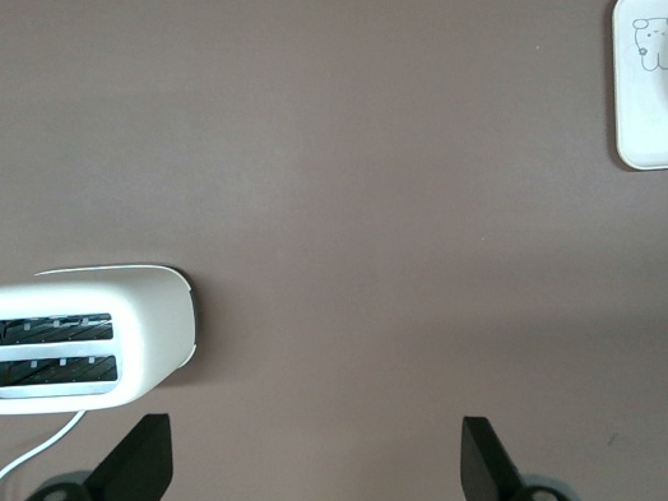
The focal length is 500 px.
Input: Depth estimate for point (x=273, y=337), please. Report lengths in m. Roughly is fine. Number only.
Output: 0.64
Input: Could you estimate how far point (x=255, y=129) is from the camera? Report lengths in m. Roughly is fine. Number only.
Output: 0.62
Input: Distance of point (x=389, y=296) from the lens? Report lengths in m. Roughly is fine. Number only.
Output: 0.63
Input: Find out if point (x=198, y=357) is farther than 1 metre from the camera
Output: No
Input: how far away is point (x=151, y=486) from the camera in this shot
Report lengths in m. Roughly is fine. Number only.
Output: 0.14
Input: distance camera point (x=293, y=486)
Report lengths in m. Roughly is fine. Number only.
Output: 0.65
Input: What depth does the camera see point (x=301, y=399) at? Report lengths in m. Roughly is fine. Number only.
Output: 0.64
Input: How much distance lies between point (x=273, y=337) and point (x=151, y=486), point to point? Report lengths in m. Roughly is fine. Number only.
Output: 0.50
